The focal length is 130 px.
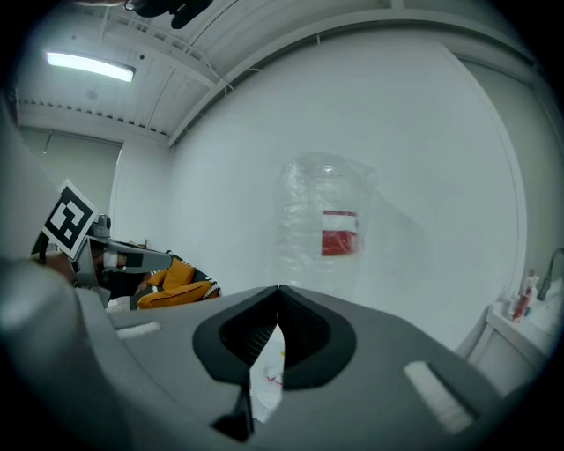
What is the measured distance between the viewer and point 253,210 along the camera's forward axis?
83.2 cm

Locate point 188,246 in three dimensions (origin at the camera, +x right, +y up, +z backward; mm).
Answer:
(-1068, -302, -1387)

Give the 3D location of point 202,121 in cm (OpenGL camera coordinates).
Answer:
(-116.9, 152.7, -159.7)

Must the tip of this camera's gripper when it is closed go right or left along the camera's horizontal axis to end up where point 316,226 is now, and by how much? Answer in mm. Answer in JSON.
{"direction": "right", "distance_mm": 93}

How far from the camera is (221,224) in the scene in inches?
40.09

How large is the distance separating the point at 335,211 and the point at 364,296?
1.420ft

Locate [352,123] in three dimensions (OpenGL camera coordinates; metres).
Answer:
(0.358, 0.474, -0.519)

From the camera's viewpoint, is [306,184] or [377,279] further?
[377,279]

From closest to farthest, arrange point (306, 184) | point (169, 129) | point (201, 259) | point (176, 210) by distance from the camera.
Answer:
point (306, 184) → point (201, 259) → point (176, 210) → point (169, 129)

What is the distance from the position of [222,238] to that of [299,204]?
2.792ft

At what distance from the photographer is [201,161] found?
1.363m

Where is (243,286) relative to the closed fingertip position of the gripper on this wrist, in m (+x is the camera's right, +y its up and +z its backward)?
(-0.232, -0.399, -0.735)

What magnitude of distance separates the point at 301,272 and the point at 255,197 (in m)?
0.624

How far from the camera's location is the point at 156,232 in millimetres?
2044

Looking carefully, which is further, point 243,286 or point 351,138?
point 243,286

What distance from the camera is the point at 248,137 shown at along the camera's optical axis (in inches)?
36.45

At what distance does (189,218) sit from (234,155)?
3.160 ft

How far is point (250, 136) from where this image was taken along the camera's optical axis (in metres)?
0.907

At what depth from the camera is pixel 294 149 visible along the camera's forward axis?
2.266ft

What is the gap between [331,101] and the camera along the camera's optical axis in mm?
574

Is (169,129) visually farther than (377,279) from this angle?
Yes

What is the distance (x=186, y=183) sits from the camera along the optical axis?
1.579 m

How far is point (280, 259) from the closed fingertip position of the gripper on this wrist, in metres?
0.249

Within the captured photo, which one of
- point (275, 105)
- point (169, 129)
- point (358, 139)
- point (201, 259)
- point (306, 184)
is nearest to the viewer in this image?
point (306, 184)

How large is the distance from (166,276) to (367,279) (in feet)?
6.254

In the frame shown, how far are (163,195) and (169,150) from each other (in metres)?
1.124

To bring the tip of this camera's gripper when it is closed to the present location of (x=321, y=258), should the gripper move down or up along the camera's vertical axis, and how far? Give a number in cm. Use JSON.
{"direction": "down", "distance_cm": 3.3}
